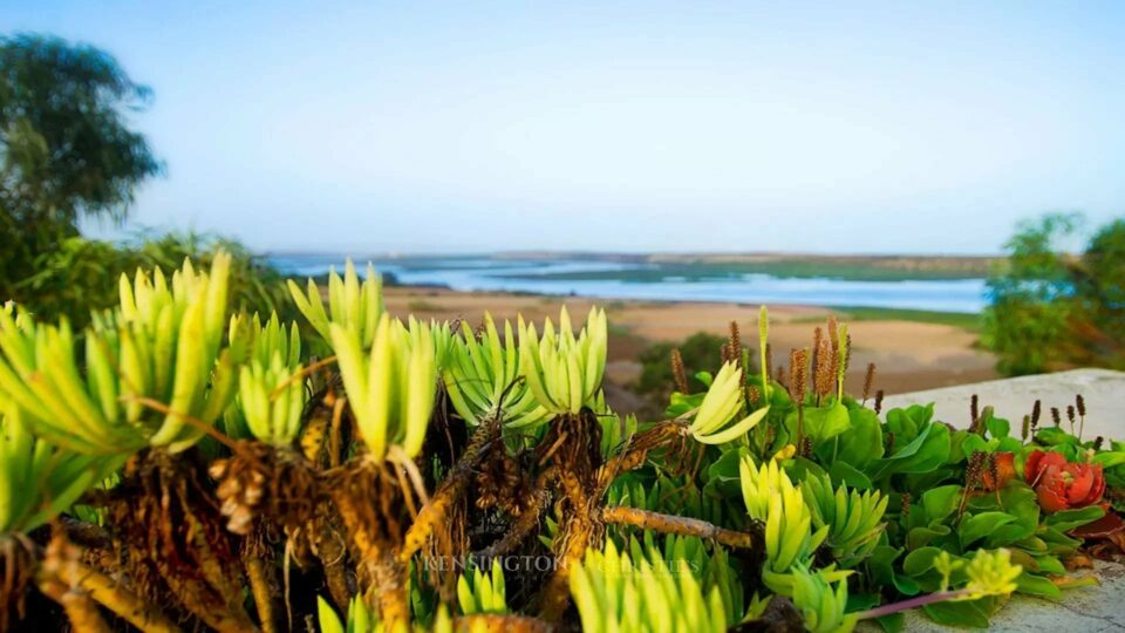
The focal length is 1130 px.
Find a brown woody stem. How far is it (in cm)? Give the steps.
Pixel: (676, 525)
Endpoints: (601, 511), (752, 540)
Apparent size = √((752 − 601)² + (540 − 511)²) = 154 px
True size ≈ 11.9 cm
Distance from the camera = focal length × true size / apparent size = 1130 × 11.9 / 154 = 87.3 cm
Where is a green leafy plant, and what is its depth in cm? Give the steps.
Pixel: (490, 378)
Endpoints: (461, 324), (519, 427)
Apparent size = √((519 − 461)² + (427 − 324)²) = 118 px
True size ≈ 9.7 cm
Distance from the camera = focal length × true size / apparent size = 1130 × 9.7 / 118 = 92.9 cm
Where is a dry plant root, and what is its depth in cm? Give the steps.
Pixel: (573, 503)
Endpoints: (557, 620), (583, 409)
Apparent size = √((583 − 557)² + (620 − 409)²) = 213 px
True size ≈ 15.6 cm
Distance from the camera = focal length × true size / apparent size = 1130 × 15.6 / 213 = 82.8 cm
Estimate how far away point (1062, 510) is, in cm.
134.8
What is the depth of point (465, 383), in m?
0.929
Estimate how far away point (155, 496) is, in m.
0.720
